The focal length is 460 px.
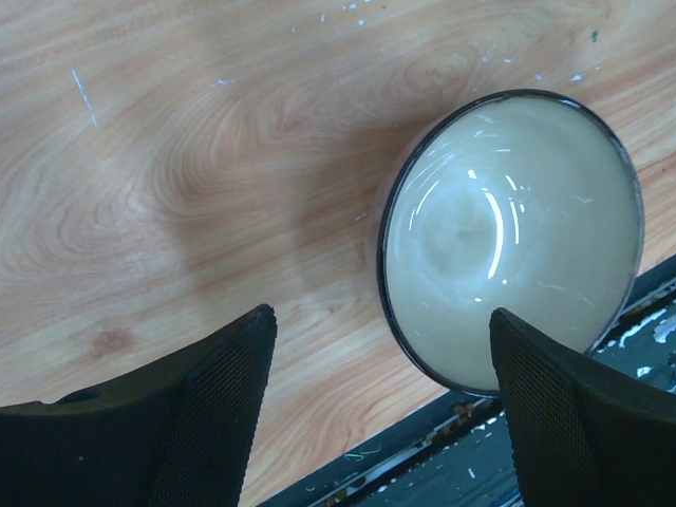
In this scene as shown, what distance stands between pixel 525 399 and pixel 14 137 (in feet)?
0.682

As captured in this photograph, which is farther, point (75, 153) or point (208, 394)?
point (75, 153)

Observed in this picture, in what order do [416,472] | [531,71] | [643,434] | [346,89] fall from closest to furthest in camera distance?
[643,434] → [346,89] → [531,71] → [416,472]

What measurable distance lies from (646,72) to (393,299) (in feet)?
0.694

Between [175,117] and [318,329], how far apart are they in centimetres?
11.9

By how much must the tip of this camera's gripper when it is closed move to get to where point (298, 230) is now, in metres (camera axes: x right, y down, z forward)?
(-0.033, -0.031, 0.076)

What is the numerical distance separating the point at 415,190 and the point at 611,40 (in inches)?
6.09

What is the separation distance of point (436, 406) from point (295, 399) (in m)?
0.089

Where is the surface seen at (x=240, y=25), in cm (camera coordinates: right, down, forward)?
(-4.2, -9.8, 20.2)

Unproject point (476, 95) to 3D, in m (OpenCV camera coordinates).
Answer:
(0.073, -0.083, 0.234)

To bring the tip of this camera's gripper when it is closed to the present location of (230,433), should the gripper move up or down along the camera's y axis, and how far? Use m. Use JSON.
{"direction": "down", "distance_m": 0.023}

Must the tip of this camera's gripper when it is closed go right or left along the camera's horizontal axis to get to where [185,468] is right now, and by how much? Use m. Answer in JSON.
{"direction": "left", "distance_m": 0.042}

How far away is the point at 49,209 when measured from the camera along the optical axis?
0.198 meters

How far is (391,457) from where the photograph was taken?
271mm

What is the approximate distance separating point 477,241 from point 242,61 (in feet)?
0.472

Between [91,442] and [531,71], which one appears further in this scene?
[531,71]

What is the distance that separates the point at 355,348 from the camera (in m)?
0.244

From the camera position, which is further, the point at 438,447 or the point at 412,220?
the point at 438,447

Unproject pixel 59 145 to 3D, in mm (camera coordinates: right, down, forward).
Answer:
(-112, -44, 195)

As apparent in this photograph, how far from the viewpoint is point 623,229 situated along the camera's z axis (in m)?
0.198

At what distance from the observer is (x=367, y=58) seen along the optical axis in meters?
0.217

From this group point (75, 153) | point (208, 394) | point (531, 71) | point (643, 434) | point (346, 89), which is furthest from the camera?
point (531, 71)

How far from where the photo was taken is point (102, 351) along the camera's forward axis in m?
0.214

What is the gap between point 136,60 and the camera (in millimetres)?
195

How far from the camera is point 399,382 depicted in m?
0.255

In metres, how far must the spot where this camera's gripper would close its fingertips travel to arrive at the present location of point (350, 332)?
0.096

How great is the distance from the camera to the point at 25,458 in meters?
0.054
